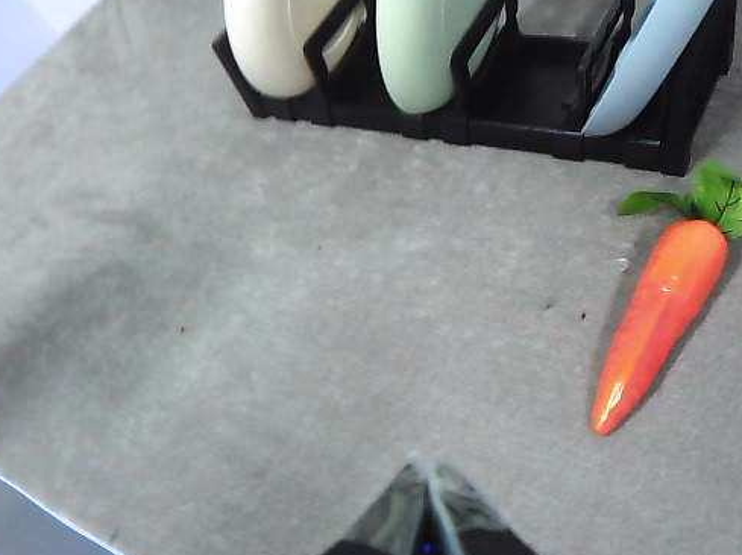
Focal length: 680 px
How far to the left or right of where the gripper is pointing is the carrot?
14.6 cm to the right, roughly.
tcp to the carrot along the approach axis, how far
26.3 cm more.
